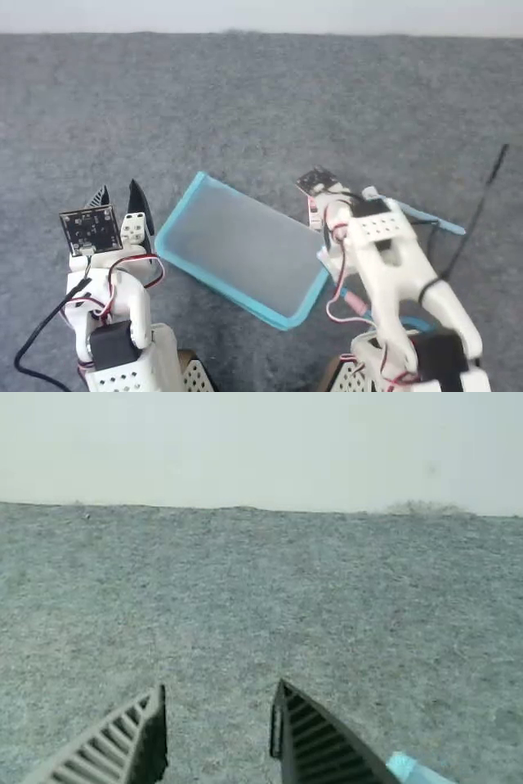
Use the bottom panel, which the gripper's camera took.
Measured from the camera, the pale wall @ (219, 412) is 45 centimetres away.
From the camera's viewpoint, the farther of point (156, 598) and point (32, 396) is point (32, 396).
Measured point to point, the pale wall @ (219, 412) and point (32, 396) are 17 centimetres apart.
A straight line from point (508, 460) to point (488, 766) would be 28 centimetres long.
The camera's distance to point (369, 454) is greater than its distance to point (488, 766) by 19 centimetres.
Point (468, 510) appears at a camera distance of 48 centimetres.
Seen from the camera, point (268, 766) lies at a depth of 27 centimetres.
